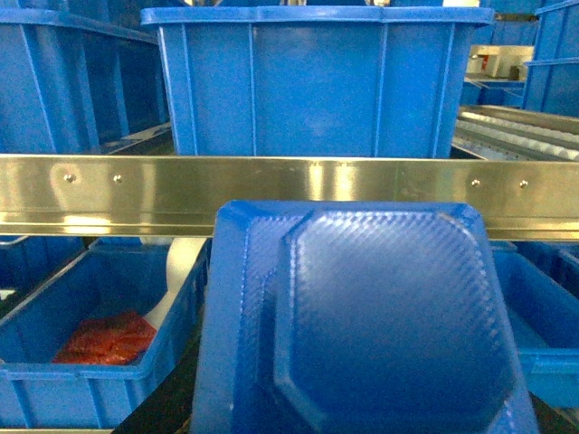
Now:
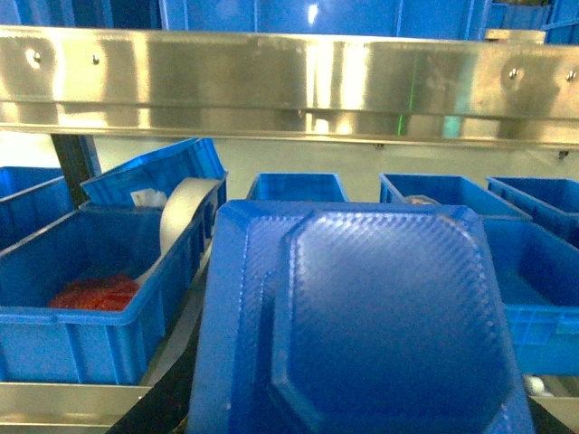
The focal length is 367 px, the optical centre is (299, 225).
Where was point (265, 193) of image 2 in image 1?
hidden
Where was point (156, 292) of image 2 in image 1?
[167, 340]
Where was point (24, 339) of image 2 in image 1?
[49, 392]
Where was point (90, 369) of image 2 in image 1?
[109, 418]
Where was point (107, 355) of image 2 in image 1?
[124, 405]
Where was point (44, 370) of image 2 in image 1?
[67, 419]
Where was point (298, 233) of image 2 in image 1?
moved
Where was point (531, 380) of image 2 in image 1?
hidden
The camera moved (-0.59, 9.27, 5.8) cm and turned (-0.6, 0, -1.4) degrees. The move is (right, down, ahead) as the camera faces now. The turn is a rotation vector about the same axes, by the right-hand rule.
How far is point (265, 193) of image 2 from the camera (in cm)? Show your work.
Same point in image 1: hidden, so can't triangulate
Estimated depth ≈ 151.7 cm
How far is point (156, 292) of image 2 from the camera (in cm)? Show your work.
Same point in image 1: (167, 340)
Lens distortion: small
With the camera's turn undone = (167, 340) rotated by (0.6, 0, 1.4) degrees = (165, 333)
Shift in y = 333 − 292 = 41 px
Pixels from centre = 333 − 225 = 108 px
Depth = (focal length × move down − pixels from centre × move ahead) / shift = (367 × 9.27 − 108 × 5.8) / 41 = (3402.09 − 626.4) / 41 = 2775.69 / 41 = 67.7 cm
